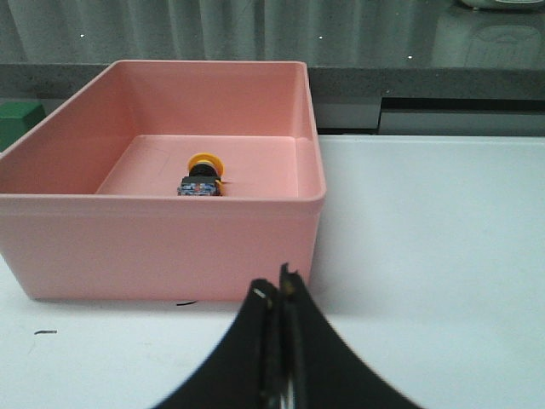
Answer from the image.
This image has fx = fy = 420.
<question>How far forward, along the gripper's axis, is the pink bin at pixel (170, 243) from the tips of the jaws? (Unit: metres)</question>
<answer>Estimated 0.164 m.</answer>
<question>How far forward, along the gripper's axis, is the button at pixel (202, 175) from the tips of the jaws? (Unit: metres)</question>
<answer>Estimated 0.314 m.</answer>
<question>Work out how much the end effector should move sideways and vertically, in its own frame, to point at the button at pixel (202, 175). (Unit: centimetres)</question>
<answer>The in-plane displacement from the gripper axis to the button at pixel (202, 175) amounts to 7.5 cm to the left and 6.2 cm down.</answer>
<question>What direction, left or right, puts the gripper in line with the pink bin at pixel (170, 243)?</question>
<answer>Pretty sure it's left.</answer>
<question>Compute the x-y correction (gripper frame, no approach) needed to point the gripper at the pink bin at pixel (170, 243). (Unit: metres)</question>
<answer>You'd move 0.073 m to the left and 0.064 m down.</answer>
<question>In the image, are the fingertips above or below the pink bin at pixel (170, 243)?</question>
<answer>In the image, the fingertips are below the pink bin at pixel (170, 243).</answer>
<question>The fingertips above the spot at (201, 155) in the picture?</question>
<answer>No.</answer>
